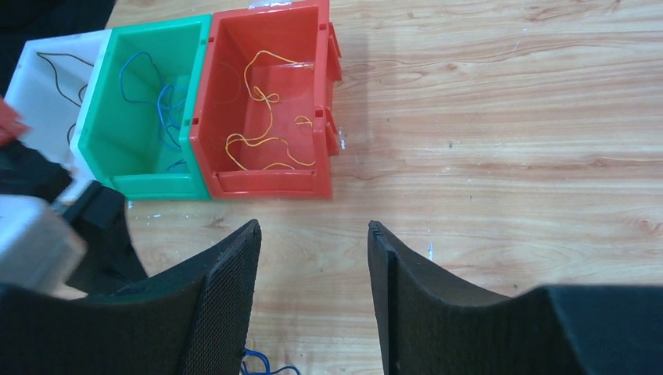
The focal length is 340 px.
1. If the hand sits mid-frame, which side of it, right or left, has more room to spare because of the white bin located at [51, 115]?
right
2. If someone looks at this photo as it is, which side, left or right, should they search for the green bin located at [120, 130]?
left
